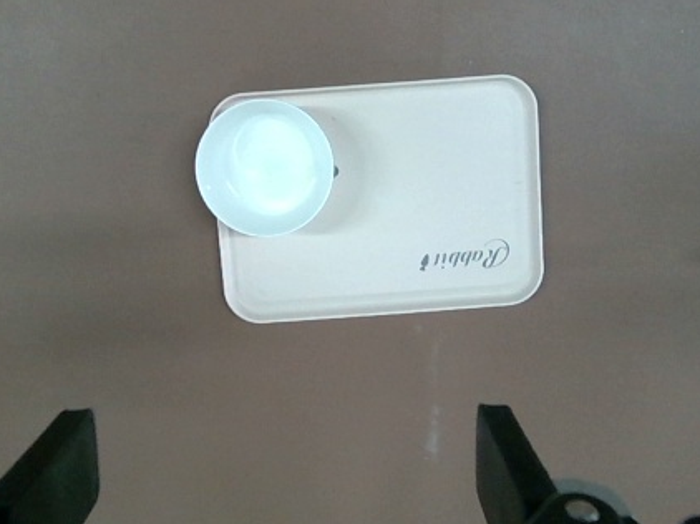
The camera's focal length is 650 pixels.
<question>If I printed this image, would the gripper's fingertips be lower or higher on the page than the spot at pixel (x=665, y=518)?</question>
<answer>In the image, the gripper's fingertips appear higher than the spot at pixel (x=665, y=518).</answer>
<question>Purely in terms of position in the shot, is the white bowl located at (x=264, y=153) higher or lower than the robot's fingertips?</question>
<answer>The white bowl located at (x=264, y=153) is higher in the shot.</answer>
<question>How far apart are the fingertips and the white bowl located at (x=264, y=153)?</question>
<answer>Looks like 438 mm.</answer>
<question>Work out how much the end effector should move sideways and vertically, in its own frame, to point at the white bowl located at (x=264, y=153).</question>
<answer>Move 51 mm left and 46 mm up.</answer>
